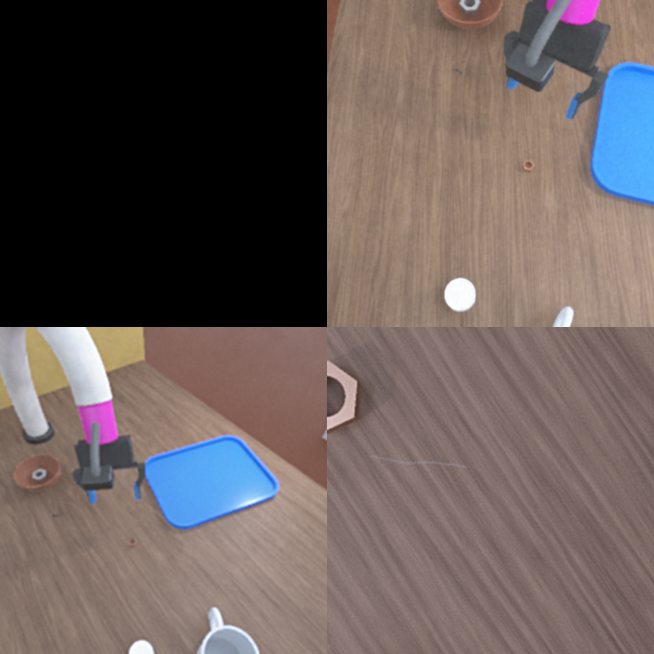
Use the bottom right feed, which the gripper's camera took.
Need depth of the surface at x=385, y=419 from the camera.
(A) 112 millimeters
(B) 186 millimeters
B
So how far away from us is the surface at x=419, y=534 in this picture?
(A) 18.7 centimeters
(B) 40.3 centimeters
A
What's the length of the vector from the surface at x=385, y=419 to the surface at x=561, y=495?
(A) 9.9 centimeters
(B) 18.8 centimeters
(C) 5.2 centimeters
C
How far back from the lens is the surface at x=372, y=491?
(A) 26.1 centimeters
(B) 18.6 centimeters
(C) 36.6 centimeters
B
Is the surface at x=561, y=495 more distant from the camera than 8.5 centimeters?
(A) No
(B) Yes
B
